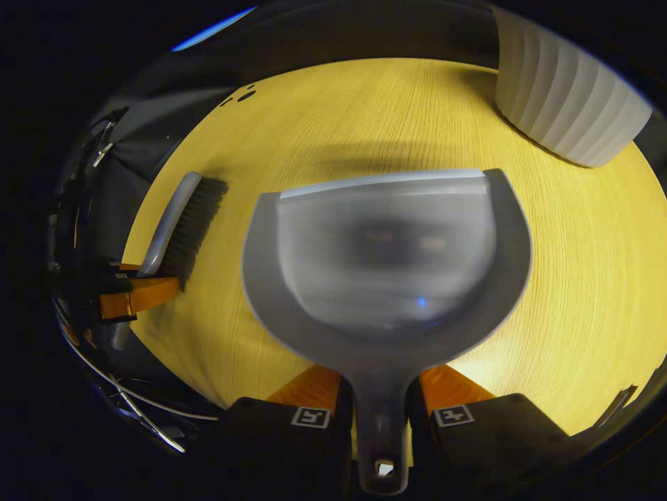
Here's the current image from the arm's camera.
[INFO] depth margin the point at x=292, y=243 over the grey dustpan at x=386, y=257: 24 millimetres
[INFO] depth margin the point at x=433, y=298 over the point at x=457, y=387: 59 millimetres
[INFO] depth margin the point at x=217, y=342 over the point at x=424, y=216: 57 millimetres
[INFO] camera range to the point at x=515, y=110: 135 millimetres
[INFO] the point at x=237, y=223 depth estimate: 236 millimetres
